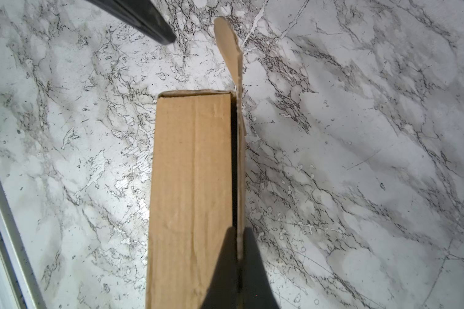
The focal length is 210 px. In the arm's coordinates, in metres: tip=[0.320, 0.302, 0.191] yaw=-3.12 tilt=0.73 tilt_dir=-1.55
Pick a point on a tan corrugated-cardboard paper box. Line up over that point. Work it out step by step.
Tan corrugated-cardboard paper box: at (179, 285)
Going straight down, the gripper lands at: (243, 204)
Gap right in the image ~ -0.030 m
Gap up in the image ~ -0.019 m
Image right, in the arm's axes = (cos(yaw), sin(yaw)) = (cos(-3.12), sin(-3.12)) = (-1.000, -0.022)
Image up, in the arm's axes = (-sin(yaw), cos(yaw)) = (0.022, -1.000)
Move = gap right * image right + gap up * image up = -0.030 * (-1.000, -0.022) + (-0.019) * (0.022, -1.000) = (0.030, 0.020) m
Target = tip + move = (0.320, 0.302) + (0.030, 0.020) = (0.350, 0.322) m
Distance to move = sqrt(0.030**2 + 0.020**2) = 0.036 m
Lined up already (within 0.02 m)? 0.036 >= 0.02, so no
